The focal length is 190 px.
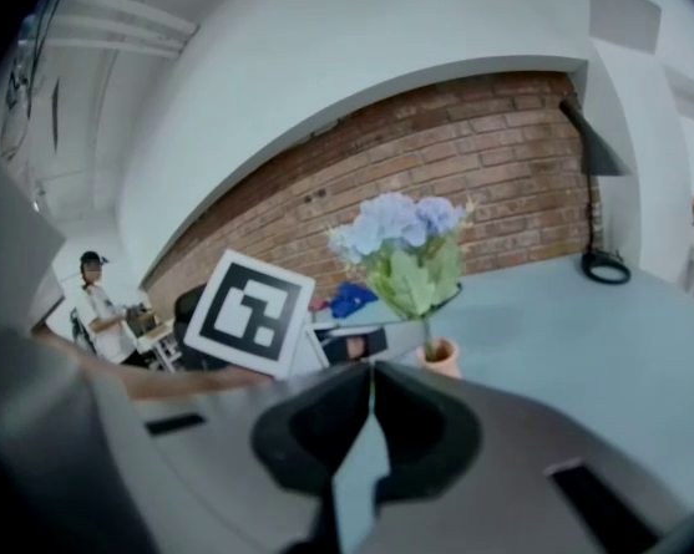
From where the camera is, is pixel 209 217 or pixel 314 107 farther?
pixel 209 217

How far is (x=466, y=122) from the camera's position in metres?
0.417

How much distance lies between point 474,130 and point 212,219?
1408mm

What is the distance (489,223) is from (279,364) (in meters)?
0.688

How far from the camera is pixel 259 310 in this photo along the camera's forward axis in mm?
109

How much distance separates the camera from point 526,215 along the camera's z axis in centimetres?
43.9

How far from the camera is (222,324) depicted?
9.9 centimetres

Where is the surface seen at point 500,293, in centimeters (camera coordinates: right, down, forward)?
(41.7, 4.9, 41.3)

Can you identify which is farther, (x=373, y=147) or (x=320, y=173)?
(x=320, y=173)

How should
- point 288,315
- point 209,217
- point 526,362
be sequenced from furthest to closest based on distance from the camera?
point 209,217, point 526,362, point 288,315

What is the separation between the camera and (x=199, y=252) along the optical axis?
1.232 metres

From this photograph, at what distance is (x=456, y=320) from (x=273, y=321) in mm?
425

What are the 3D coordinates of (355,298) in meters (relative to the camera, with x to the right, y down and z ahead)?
(0.030, 0.075, 0.661)

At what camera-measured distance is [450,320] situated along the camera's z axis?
405mm

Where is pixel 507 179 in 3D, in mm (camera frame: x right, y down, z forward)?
(511, -315, 429)

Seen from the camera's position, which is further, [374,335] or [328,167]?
[328,167]

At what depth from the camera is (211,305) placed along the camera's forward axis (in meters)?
0.100

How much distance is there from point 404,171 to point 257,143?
55.6 centimetres

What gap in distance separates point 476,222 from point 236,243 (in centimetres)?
118.4

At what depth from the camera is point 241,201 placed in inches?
35.11

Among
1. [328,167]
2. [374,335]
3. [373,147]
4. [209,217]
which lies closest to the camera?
[374,335]

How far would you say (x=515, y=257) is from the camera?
1.632 feet

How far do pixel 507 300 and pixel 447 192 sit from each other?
386 millimetres
